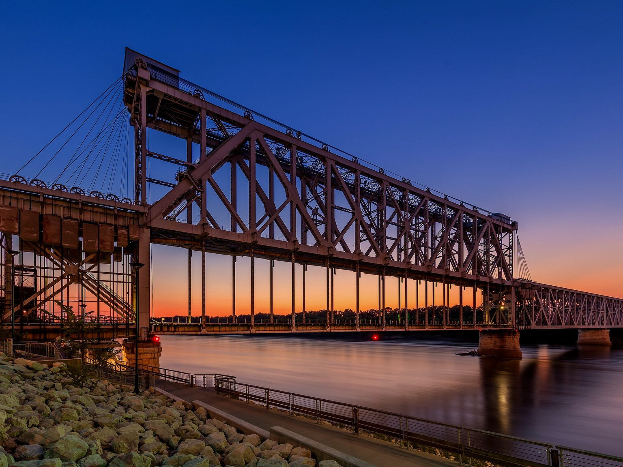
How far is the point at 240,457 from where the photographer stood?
12.9m

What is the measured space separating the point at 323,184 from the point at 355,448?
166ft

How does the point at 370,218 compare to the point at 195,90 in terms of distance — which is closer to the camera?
the point at 195,90

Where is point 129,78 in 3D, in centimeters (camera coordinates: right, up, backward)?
(-1738, 1487, -4217)

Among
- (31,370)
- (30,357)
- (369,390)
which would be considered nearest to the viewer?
(31,370)

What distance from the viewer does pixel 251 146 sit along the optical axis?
48.8 metres

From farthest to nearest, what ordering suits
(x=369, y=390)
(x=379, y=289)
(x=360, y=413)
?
1. (x=379, y=289)
2. (x=369, y=390)
3. (x=360, y=413)

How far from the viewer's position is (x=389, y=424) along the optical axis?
33.3 metres

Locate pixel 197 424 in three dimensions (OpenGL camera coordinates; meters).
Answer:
(-4.60, -7.76, -17.83)

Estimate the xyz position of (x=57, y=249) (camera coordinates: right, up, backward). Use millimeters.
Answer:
(-20075, -1256, -34986)

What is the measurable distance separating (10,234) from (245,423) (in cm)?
2573

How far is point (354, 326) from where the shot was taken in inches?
2255

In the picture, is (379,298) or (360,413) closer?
(360,413)

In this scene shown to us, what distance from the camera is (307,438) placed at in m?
16.3

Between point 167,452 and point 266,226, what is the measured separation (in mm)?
36836

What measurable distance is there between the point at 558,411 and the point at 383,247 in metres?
31.1

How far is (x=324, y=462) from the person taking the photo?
1237cm

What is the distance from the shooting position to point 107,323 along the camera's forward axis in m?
35.8

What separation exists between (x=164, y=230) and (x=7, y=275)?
40.5 feet

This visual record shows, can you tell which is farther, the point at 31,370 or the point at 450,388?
the point at 450,388

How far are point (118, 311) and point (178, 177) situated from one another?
14397 millimetres

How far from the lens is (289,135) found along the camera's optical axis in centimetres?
5319

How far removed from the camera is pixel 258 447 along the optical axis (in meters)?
14.5
